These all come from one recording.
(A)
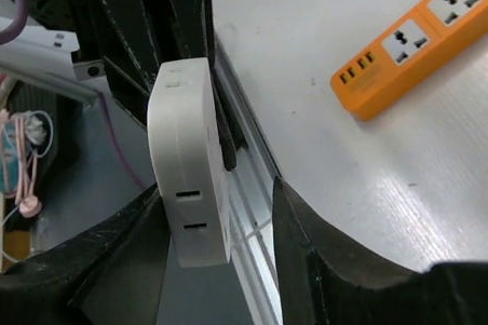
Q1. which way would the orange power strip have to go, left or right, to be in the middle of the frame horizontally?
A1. Left.

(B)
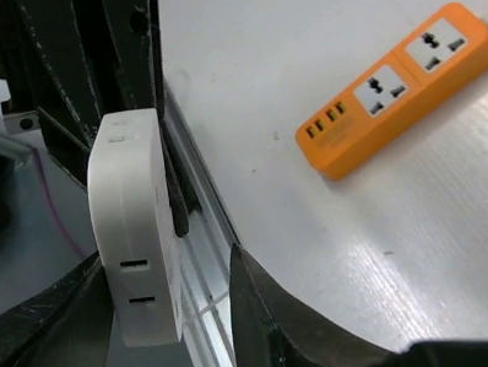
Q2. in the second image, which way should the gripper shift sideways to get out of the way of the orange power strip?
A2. Left.

